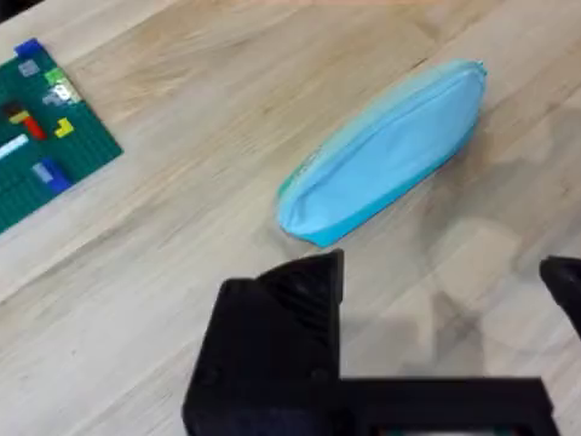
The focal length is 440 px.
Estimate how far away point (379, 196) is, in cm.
39.7
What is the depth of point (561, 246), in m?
0.447
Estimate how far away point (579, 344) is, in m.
0.422
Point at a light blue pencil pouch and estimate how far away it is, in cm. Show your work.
Location: (410, 131)
Edge pixels: (285, 229), (486, 72)
Size in the image = sqrt((486 - 285)^2 + (229 - 72)^2) = 255 px
Actual size ≈ 23.5 cm
Depth = focal length * actual size / size in the image = 440 * 23.5 / 255 = 40.5 cm
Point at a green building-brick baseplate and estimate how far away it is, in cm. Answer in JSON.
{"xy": [4, 193], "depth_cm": 42.0}
